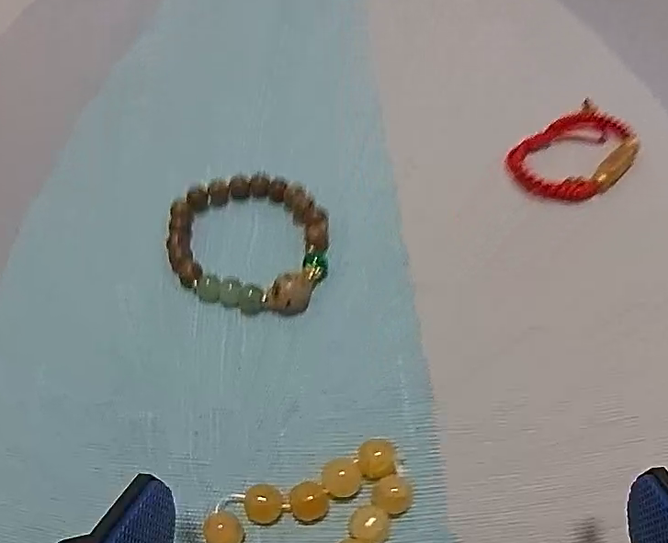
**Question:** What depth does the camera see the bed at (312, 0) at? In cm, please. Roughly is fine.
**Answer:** 35

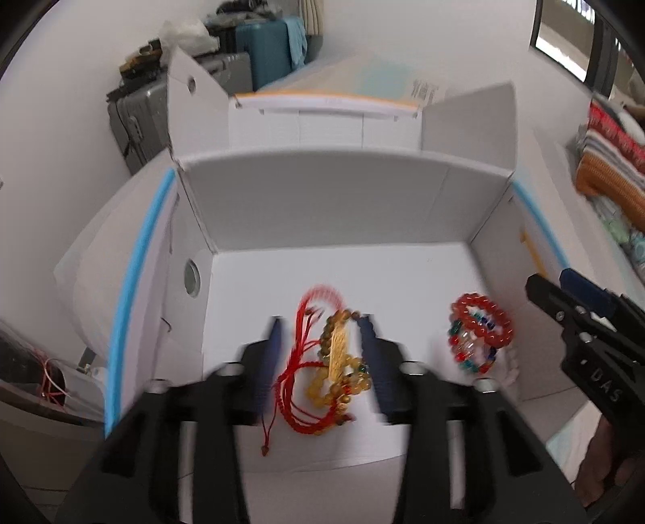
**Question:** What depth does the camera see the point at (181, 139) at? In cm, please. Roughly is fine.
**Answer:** 17

